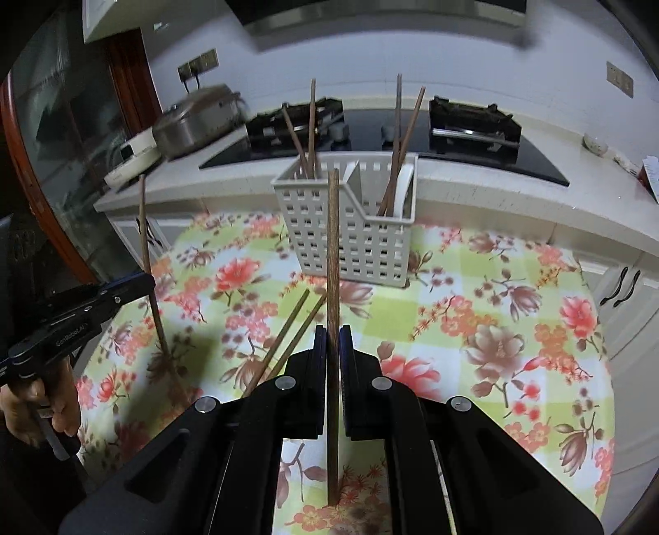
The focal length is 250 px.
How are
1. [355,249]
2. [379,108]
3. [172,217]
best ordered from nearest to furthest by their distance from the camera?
[355,249] < [172,217] < [379,108]

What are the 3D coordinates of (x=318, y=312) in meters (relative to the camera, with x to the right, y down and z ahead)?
(-0.015, 0.050, 0.309)

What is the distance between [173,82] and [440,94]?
121.7 cm

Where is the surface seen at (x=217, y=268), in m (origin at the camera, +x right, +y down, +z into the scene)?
(-0.192, -0.006, 0.399)

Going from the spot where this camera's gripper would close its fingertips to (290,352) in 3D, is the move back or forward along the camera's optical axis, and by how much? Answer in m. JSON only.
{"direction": "forward", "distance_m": 0.144}

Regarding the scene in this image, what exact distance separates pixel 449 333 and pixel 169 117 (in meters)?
0.955

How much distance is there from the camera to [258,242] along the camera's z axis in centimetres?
43.1

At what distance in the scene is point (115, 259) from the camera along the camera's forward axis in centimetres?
113.3

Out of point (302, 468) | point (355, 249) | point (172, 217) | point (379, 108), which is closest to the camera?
point (302, 468)

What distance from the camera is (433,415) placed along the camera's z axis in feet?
0.209

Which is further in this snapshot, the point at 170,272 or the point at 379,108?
the point at 379,108

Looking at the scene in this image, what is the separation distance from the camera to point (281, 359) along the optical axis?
26.7 centimetres

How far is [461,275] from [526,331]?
119 millimetres

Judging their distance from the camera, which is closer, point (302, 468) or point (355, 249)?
point (302, 468)

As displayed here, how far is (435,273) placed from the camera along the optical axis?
32.5 cm

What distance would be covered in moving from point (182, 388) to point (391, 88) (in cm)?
97.1

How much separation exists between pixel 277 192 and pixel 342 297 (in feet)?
0.496

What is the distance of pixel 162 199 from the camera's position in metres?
0.539

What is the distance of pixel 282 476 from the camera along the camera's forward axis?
0.177m

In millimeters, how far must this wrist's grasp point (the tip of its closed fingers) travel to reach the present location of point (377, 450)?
145

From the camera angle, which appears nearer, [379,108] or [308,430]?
[308,430]

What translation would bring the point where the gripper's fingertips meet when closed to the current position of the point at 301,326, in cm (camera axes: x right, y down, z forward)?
(-3.7, 2.9, 16.9)

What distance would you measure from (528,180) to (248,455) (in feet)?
1.515

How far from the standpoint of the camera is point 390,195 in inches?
10.76

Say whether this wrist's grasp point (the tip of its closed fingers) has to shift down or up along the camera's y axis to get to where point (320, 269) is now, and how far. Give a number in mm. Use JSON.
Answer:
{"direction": "up", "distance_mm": 40}

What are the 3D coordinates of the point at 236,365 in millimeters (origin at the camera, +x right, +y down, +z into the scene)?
(-112, 109, 271)

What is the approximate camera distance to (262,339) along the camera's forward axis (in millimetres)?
291
